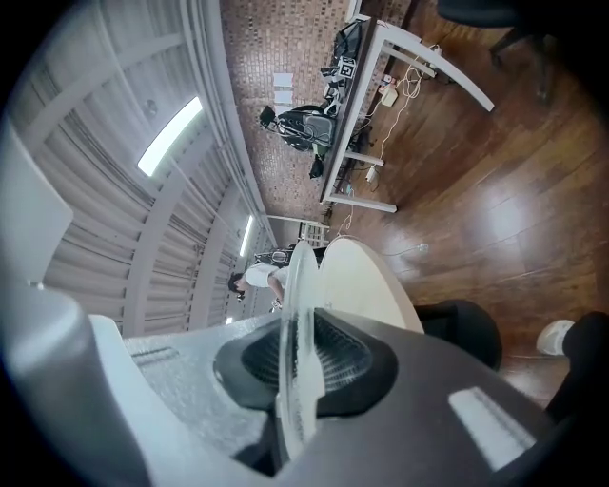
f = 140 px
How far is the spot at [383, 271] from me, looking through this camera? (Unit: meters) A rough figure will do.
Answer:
0.2 m
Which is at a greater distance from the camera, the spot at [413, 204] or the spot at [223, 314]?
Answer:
The spot at [223, 314]
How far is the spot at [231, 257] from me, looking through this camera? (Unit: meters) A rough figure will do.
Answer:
3.8 m
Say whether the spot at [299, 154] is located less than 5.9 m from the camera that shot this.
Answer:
Yes
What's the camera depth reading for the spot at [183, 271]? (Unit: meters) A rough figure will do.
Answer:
1.9 m
